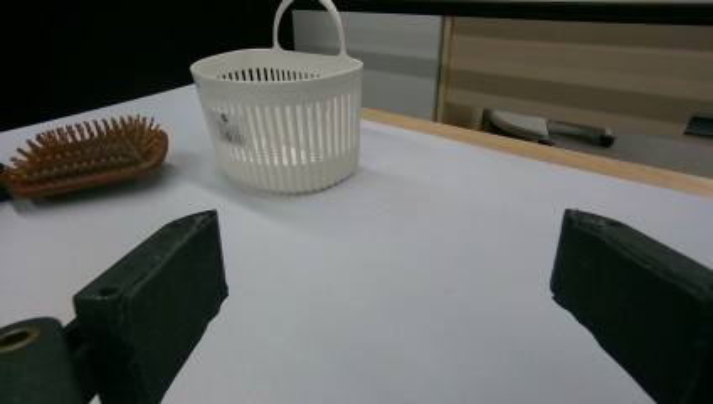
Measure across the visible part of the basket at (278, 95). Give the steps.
True span ≈ 13.6 cm
Edges: (208, 123), (361, 77)
Span in the image = √((361 - 208)² + (123 - 77)²) = 160 px
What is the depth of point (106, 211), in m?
0.308
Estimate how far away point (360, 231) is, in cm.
27.6
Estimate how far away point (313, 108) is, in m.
0.285
